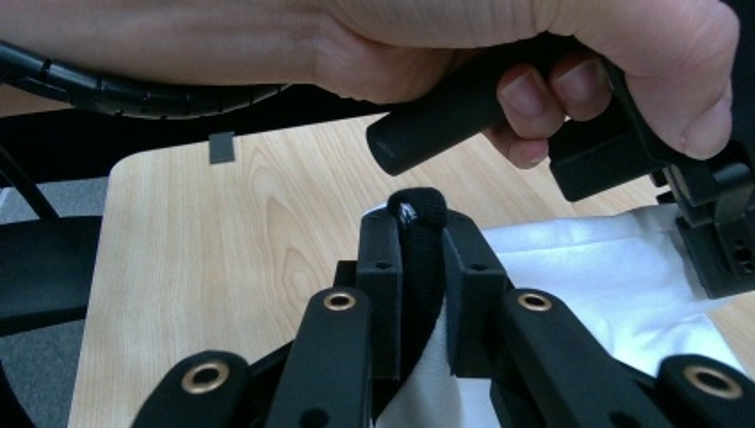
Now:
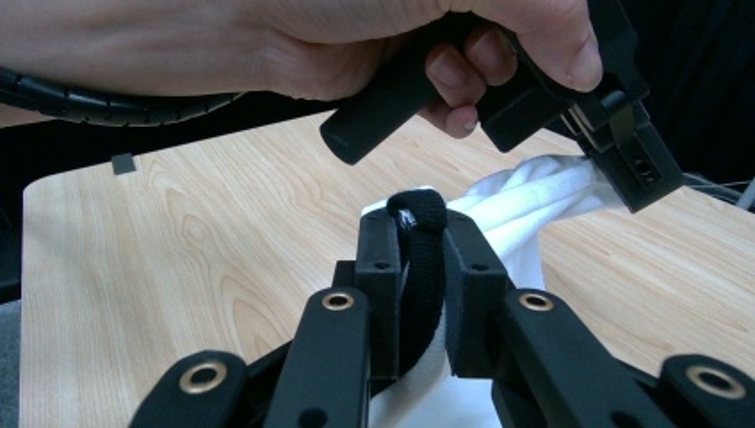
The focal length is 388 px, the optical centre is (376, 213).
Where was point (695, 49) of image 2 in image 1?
out of view
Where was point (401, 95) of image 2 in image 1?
moved
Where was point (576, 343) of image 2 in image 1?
on the gripper
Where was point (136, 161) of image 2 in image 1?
[236, 144]
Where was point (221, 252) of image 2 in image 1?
hidden
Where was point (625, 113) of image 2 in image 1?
moved
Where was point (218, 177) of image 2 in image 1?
[332, 188]
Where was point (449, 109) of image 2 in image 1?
moved
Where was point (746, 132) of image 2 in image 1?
out of view
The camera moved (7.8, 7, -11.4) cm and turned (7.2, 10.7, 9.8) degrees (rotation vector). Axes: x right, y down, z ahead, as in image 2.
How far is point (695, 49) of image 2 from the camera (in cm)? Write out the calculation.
Match in image 1: out of view, so can't triangulate
Depth ≈ 148.4 cm
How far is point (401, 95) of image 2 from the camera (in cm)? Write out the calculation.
Match in image 1: it moved, so can't triangulate
Depth ≈ 16.1 cm
